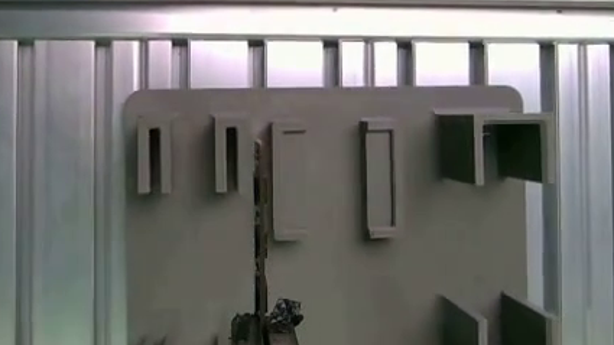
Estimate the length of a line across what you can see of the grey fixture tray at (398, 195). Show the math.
Actual size: about 20.6 cm
Edges: (127, 244), (525, 239)
Apparent size = sqrt((525 - 127)^2 + (244 - 239)^2) = 398 px
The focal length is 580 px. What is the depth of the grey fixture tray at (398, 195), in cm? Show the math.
Depth = focal length * actual size / apparent size = 580 * 20.6 / 398 = 30.0 cm
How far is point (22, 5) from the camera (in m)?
0.29
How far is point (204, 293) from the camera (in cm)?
28.9
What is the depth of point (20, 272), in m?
0.29
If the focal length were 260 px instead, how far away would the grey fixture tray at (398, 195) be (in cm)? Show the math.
Depth = focal length * actual size / apparent size = 260 * 20.6 / 398 = 13.5 cm
